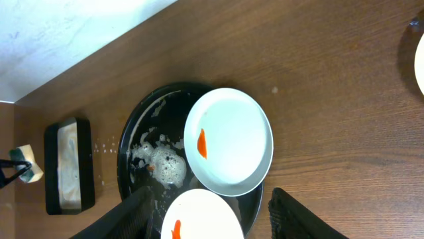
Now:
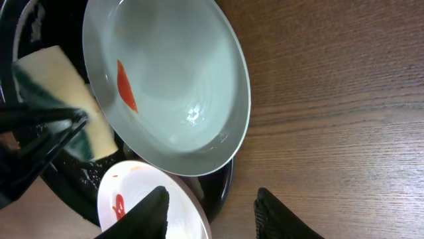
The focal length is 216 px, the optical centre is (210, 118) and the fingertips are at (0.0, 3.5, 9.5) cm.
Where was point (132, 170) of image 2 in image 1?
[196, 194]
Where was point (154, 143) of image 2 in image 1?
[213, 178]
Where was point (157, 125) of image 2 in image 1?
[216, 167]
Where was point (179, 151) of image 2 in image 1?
[228, 183]
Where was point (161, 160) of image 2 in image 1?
[215, 187]
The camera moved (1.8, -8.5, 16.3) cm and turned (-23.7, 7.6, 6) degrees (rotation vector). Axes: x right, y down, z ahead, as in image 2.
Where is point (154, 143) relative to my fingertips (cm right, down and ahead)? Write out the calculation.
Match in image 1: (213, 178)
Lens distortion: small
Without the rotation = (213, 178) rotated by (23.7, -7.6, -6) degrees = (186, 88)
Shift in y = 88 − 143 = -55 px
Pixels from centre = 88 − 118 = -30 px
Depth = (focal length × move down − pixels from centre × move ahead) ÷ shift = (216 × (-8.5) − (-30) × 16.3) ÷ (-55) = (-1836 − (-489)) ÷ (-55) = -1347 ÷ (-55) = 24.5 cm
Right of the camera = (x − centre x) × depth ÷ focal length = (154 − 210) × 24.5 ÷ 216 = -6.4 cm
Down from the camera = (y − centre y) × depth ÷ focal length = (143 − 118) × 24.5 ÷ 216 = 2.8 cm
Offset = (right, down, depth) − fingertips = (-6.4, 2.8, 24.5) − (0.0, 3.5, 9.5) = (-6.4, -0.7, 15.0) cm
Between the fingers? no
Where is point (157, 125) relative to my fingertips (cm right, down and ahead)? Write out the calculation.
Match in image 1: (216, 167)
Lens distortion: small
Without the rotation = (216, 167) rotated by (23.7, -7.6, -6) degrees = (187, 77)
Shift in y = 77 − 125 = -48 px
Pixels from centre = 77 − 118 = -41 px
Depth = (focal length × move down − pixels from centre × move ahead) ÷ shift = (216 × (-8.5) − (-41) × 16.3) ÷ (-48) = (-1836 − (-668.3)) ÷ (-48) = -1167.7 ÷ (-48) = 24.3 cm
Right of the camera = (x − centre x) × depth ÷ focal length = (157 − 210) × 24.3 ÷ 216 = -6.0 cm
Down from the camera = (y − centre y) × depth ÷ focal length = (125 − 118) × 24.3 ÷ 216 = 0.8 cm
Offset = (right, down, depth) − fingertips = (-6.0, 0.8, 24.3) − (0.0, 3.5, 9.5) = (-6.0, -2.7, 14.8) cm
Between the fingers? no
